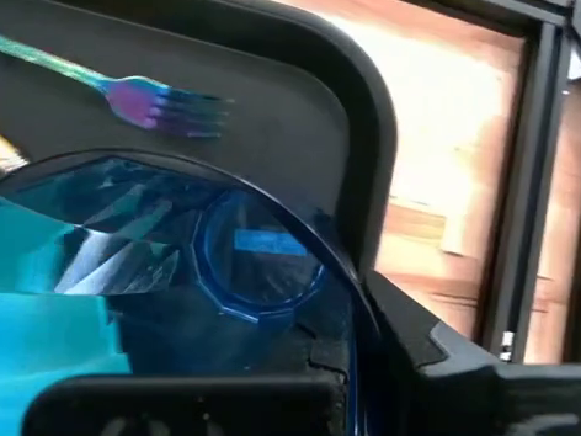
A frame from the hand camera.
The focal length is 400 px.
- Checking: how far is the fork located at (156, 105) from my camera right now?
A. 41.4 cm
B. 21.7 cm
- B
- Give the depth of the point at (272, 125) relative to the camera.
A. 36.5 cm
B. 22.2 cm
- B
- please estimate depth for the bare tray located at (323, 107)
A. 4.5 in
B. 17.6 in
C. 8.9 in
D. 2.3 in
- C
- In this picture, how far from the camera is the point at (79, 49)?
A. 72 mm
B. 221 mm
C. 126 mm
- B
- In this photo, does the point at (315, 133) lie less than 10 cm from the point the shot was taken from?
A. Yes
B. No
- B
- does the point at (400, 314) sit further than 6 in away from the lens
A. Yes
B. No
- B
